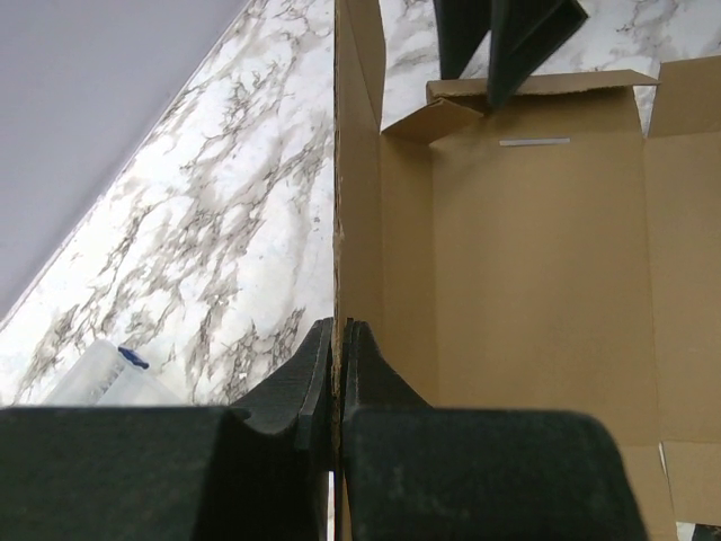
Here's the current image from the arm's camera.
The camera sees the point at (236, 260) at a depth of 19.6 in.
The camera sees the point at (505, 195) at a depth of 15.0 in.
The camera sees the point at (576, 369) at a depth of 14.4 in.
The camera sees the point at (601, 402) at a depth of 14.3 in.
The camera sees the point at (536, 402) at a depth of 14.4 in.
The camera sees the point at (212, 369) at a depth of 17.9 in.
